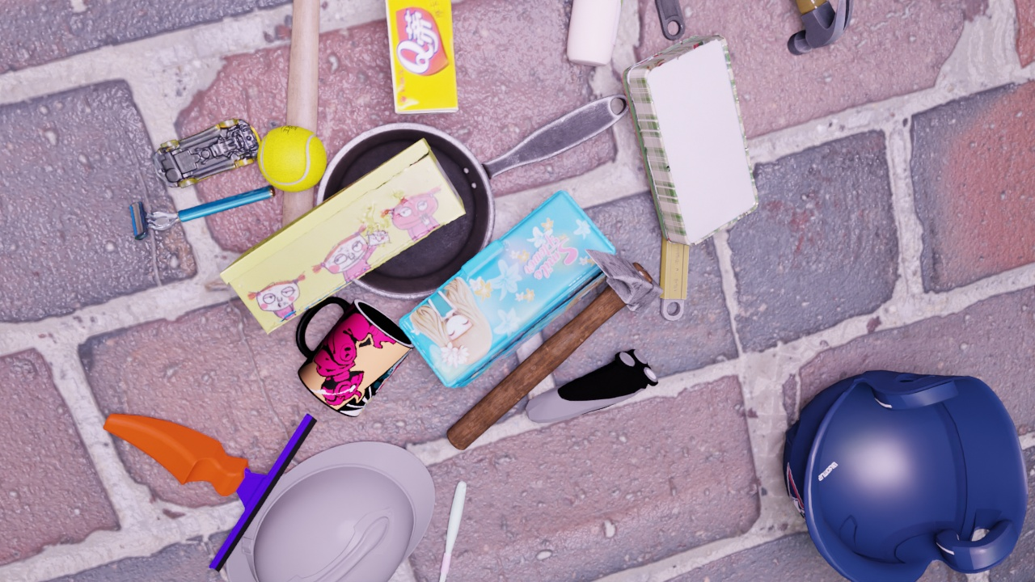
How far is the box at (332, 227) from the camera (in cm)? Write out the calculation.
Edge pixels: (242, 301), (445, 174)
True span ≈ 23.1 cm
Span in the image = √((445 - 242)² + (301 - 174)²) = 239 px
Focal length ≈ 740 px
Depth = focal length × true span / span in the image = 740 × 23.1 / 239 = 71.5 cm
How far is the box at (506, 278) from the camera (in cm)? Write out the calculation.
Edge pixels: (424, 360), (594, 223)
True span ≈ 24.2 cm
Span in the image = √((594 - 424)² + (360 - 223)²) = 218 px
Depth = focal length × true span / span in the image = 740 × 24.2 / 218 = 82.1 cm
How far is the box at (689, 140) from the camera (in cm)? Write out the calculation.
Edge pixels: (669, 46), (712, 234)
True span ≈ 20.9 cm
Span in the image = √((712 - 669)² + (234 - 46)²) = 193 px
Depth = focal length × true span / span in the image = 740 × 20.9 / 193 = 80.1 cm
